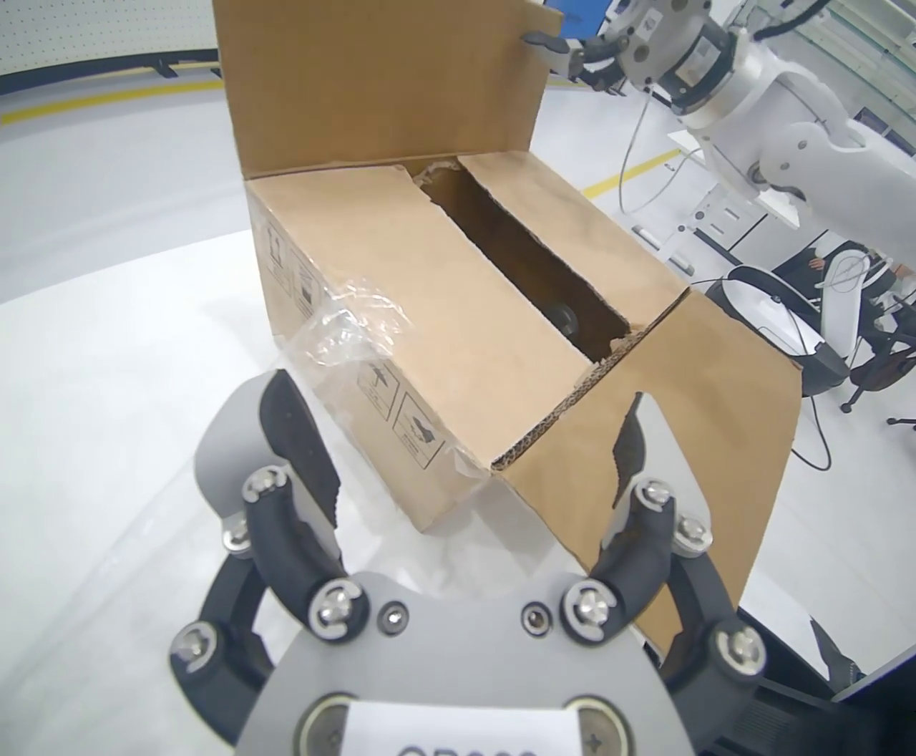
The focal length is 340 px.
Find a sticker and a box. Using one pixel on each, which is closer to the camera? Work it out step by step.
Sticker: pixel (415, 429), depth: about 18.8 cm
Box: pixel (405, 213), depth: about 23.6 cm
Compare the depths: 18.8 < 23.6
Answer: sticker
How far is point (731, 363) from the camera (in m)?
0.26
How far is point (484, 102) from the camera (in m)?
0.29
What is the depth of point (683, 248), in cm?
241.9
